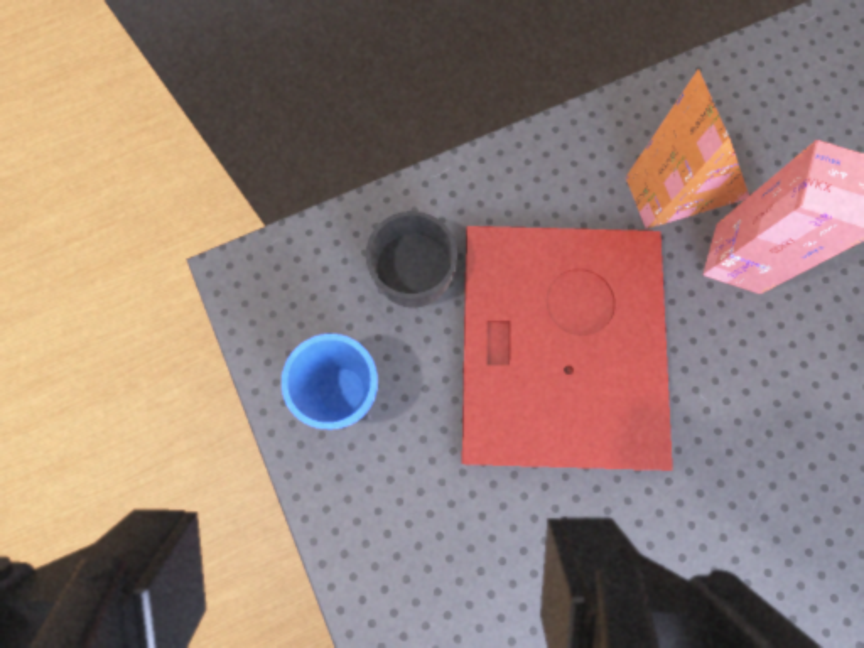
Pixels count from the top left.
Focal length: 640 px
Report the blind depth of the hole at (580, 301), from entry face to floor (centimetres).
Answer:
0.4
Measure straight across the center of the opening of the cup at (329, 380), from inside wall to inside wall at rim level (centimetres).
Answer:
5.1
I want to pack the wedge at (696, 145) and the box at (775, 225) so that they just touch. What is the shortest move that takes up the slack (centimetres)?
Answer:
1.2
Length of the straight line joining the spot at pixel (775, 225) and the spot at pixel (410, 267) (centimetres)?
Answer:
23.1
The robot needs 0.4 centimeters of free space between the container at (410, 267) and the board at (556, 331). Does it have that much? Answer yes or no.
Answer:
Yes.
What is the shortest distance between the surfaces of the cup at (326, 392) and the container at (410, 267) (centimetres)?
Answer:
4.2
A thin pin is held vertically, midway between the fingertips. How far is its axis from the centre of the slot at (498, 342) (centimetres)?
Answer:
11.4
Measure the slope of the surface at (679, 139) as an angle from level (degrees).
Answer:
90
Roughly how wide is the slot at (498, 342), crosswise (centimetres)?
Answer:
1.6
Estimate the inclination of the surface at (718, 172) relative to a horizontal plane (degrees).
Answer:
90
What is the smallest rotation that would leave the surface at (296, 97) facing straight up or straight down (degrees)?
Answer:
90
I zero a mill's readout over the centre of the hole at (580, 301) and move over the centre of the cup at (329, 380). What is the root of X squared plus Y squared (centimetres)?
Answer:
17.7
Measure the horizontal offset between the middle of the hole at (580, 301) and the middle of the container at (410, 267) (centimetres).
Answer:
12.1
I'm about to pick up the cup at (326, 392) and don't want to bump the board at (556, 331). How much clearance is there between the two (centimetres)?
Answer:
6.0
